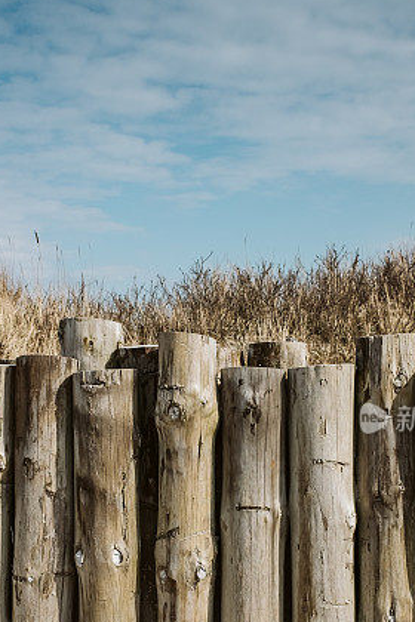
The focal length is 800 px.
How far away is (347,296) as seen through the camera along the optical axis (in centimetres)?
1022

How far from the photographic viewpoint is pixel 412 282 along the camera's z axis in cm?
1057

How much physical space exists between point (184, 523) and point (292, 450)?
60 cm

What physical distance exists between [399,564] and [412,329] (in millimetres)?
5830

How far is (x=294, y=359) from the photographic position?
3.95m

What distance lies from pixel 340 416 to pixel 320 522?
0.49 m

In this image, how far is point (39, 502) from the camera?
3.58m

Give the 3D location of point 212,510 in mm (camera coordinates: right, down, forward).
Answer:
(25, 926, 3626)

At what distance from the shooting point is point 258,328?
9416mm

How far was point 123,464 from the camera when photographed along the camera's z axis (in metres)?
3.57

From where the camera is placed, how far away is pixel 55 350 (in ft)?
28.6

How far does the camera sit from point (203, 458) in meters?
3.59

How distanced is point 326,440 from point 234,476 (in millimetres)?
448

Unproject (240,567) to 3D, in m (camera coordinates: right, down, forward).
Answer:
(0.15, 1.16, 3.50)

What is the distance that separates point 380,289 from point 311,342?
2.10 metres

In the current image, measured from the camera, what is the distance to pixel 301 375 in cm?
365

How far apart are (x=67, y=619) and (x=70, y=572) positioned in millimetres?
221

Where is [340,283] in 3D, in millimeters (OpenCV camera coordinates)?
(1785, -351, 10902)
